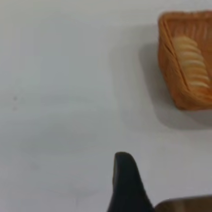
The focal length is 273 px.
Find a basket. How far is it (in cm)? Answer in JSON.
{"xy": [176, 84], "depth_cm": 44.9}
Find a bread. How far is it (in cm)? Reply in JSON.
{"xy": [192, 61], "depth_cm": 48.4}
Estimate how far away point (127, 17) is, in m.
0.620
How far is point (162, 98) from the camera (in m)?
0.516
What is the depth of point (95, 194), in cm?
41.8
